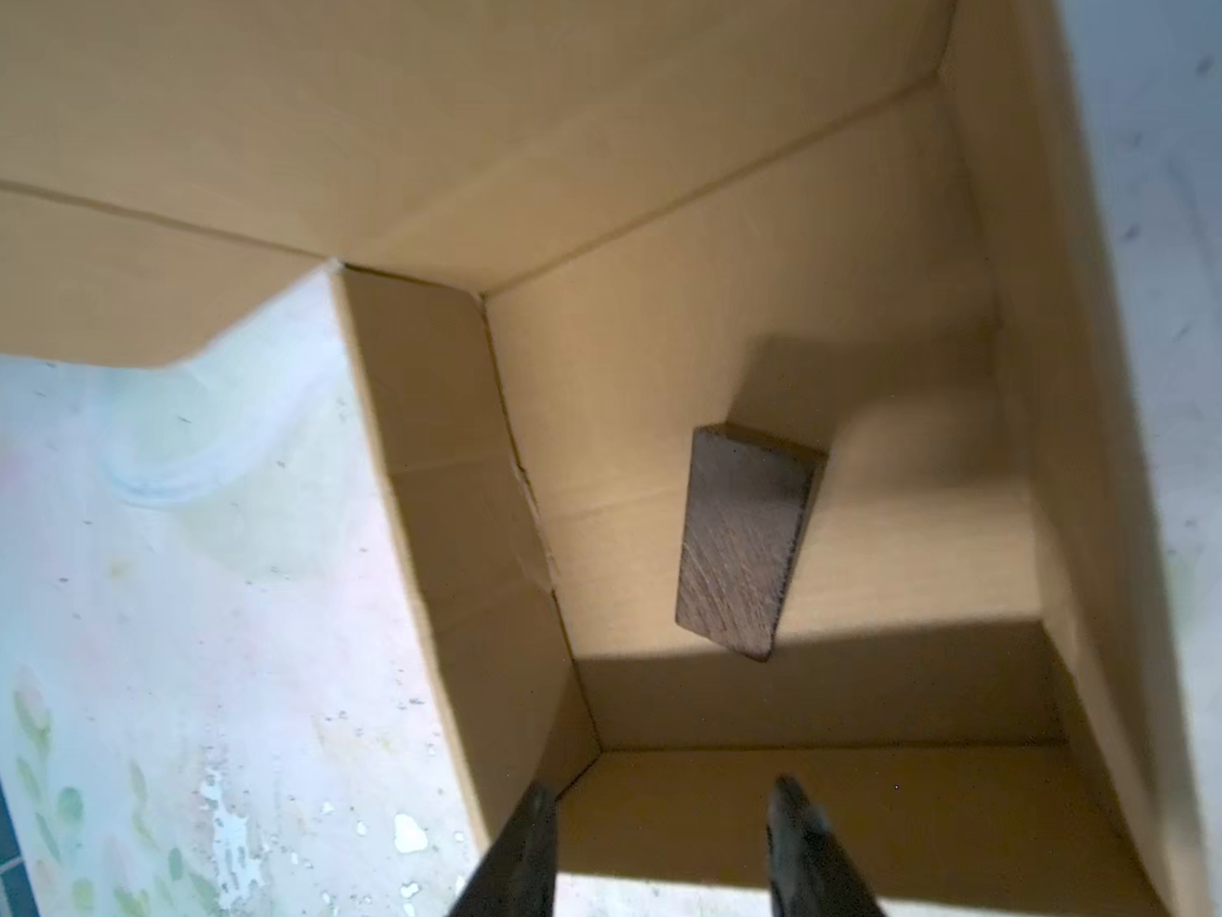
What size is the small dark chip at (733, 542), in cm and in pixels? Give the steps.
Real span ≈ 5.9 cm
Edges: (706, 638), (765, 431)
Span in the image = √((765 - 706)² + (638 - 431)²) = 215 px
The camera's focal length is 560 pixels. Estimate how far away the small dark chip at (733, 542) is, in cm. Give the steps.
Depth = focal length × real span / span in the image = 560 × 5.9 / 215 = 15.4 cm
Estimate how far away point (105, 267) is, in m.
0.12
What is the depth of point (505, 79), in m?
0.09
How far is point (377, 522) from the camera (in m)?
0.22
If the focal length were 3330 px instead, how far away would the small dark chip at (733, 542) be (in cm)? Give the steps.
Depth = focal length × real span / span in the image = 3330 × 5.9 / 215 = 91.4 cm
